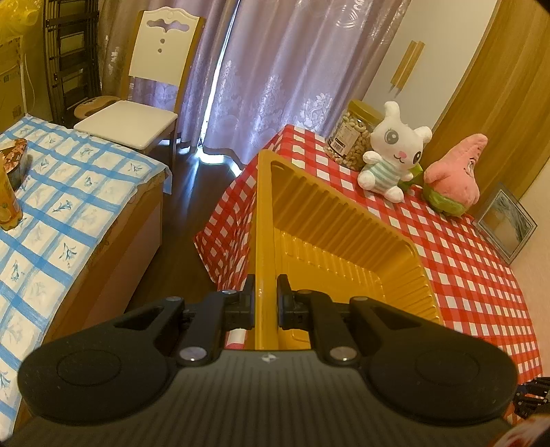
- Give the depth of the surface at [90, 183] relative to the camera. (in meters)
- 0.609 m
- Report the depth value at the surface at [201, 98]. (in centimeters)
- 138.7 cm
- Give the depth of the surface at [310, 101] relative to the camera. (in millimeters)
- 1342 mm
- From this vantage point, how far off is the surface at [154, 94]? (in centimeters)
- 136.2 cm
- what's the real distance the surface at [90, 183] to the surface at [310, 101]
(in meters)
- 1.188 m
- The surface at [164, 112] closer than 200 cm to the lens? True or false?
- true
